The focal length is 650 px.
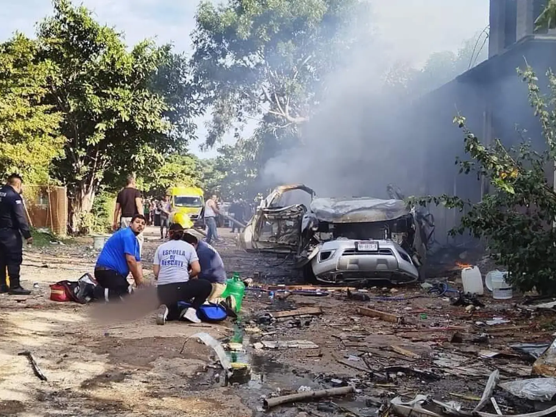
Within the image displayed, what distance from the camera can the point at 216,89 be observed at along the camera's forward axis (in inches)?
1113

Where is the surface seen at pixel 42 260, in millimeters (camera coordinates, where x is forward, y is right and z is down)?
(13577, -4832, 1069)

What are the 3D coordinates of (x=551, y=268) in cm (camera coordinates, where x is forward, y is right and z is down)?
(734, 314, 69)

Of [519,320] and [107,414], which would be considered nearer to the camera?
[107,414]

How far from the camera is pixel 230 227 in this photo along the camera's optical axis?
36584 mm

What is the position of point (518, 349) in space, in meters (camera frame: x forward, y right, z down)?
(5.90, 2.22, 1.30)

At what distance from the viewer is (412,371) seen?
5201 millimetres

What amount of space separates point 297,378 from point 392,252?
5.55 m

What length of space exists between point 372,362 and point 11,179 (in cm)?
553

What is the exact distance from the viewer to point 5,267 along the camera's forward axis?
28.5ft

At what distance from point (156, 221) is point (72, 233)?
15729 millimetres

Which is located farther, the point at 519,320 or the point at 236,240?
the point at 236,240

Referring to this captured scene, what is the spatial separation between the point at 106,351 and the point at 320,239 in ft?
20.2

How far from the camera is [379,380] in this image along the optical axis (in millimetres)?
4995

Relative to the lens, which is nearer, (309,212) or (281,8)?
(309,212)

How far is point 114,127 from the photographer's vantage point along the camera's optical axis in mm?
19869

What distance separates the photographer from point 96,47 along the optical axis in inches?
778

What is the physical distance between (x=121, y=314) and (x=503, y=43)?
13089mm

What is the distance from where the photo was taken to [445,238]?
60.1 feet

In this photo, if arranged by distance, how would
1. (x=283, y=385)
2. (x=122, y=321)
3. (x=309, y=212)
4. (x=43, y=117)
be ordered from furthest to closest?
1. (x=43, y=117)
2. (x=309, y=212)
3. (x=122, y=321)
4. (x=283, y=385)

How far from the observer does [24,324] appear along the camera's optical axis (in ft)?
22.1

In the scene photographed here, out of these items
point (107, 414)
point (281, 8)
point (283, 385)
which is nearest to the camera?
point (107, 414)

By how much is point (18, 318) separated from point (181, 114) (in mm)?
15365
